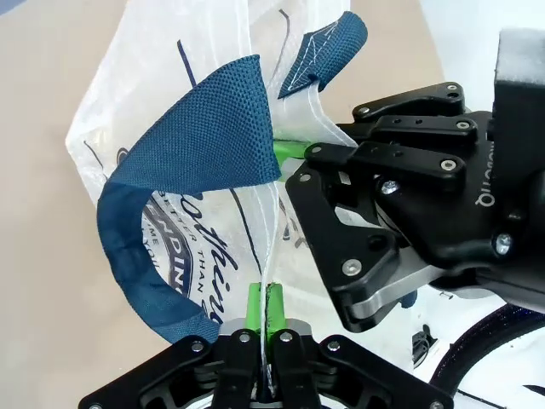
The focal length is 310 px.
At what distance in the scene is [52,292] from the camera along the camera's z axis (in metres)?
0.300

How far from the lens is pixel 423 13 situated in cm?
51.4

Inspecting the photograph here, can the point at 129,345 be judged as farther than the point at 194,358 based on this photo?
Yes

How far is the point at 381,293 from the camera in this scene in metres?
0.079

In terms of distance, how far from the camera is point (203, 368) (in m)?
0.090

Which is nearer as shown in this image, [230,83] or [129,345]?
[230,83]

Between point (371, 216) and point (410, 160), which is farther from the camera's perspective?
point (371, 216)

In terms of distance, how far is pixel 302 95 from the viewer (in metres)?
0.123

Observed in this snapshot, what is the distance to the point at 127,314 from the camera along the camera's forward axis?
349 millimetres

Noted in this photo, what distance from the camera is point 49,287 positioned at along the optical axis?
0.979 ft

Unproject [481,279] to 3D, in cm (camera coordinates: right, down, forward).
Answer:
(6.1, 2.1, 7.4)

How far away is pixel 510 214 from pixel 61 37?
41.4 centimetres

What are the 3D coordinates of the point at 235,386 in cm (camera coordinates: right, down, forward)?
(-1.0, 4.9, 7.5)

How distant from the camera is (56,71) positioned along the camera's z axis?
26.4 centimetres

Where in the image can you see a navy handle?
(195, 137)

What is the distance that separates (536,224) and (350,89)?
1.426ft

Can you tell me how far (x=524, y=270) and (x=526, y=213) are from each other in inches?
0.61

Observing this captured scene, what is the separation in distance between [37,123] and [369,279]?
36.4cm
